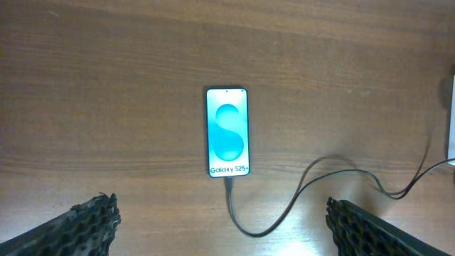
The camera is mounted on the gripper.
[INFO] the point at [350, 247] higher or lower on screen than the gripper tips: lower
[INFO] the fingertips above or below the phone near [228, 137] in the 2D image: below
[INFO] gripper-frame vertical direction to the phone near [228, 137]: down
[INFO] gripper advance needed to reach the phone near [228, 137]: 0.296 m
